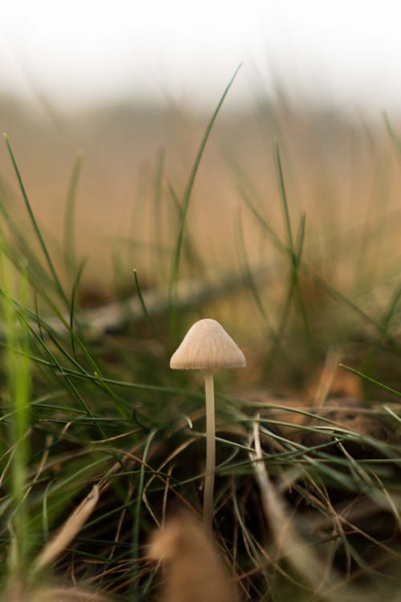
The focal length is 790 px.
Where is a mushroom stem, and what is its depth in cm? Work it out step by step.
Location: (209, 452)
Endpoints: (209, 370), (209, 530)
Span in the image = 530 - 370 = 160 px
True span ~ 3.5 cm
Depth = focal length * true span / span in the image = 790 * 3.5 / 160 = 17.3 cm
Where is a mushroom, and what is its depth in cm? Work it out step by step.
Location: (208, 359)
Endpoints: (207, 318), (210, 530)
Span in the image = sqrt((210 - 207)**2 + (530 - 318)**2) = 212 px
True span ~ 4.6 cm
Depth = focal length * true span / span in the image = 790 * 4.6 / 212 = 17.1 cm
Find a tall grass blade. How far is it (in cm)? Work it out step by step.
Location: (190, 190)
Endpoints: (171, 303), (238, 67)
Span in the image = sqrt((238 - 171)**2 + (303 - 67)**2) = 245 px
True span ~ 6.4 cm
Depth = focal length * true span / span in the image = 790 * 6.4 / 245 = 20.6 cm
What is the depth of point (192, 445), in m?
0.20
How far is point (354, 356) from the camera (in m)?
0.26
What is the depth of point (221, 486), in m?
0.19
